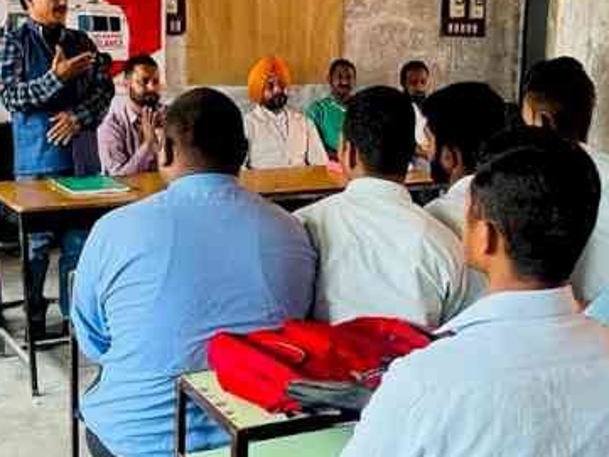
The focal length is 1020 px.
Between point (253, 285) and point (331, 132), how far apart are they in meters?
4.48

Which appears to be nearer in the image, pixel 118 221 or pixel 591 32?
pixel 118 221

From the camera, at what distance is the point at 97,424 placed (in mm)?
2424

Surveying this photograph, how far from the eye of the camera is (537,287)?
5.11ft

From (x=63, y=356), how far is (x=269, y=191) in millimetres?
1167

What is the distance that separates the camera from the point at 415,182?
15.8 feet

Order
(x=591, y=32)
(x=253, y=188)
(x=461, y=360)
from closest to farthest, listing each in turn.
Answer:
(x=461, y=360), (x=253, y=188), (x=591, y=32)

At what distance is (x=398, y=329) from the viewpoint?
2.04 meters

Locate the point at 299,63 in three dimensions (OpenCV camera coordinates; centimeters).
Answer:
(-4, -117, 722)

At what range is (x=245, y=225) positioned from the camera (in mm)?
2309

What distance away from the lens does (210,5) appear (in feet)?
22.5

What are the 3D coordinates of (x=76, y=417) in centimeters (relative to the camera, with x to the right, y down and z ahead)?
(-64, 53, 284)

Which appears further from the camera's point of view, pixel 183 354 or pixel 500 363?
pixel 183 354

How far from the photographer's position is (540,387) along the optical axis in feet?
4.68

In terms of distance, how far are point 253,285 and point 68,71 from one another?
2.48 metres

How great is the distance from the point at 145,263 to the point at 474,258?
2.83ft

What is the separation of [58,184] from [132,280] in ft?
6.97

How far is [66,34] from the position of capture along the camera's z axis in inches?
181

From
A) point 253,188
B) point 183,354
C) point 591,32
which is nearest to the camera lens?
point 183,354

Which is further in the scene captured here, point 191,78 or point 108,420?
point 191,78

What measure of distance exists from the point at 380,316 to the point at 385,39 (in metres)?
5.41

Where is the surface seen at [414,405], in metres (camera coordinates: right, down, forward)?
(0.15, 0.24, 1.41)

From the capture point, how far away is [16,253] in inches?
242
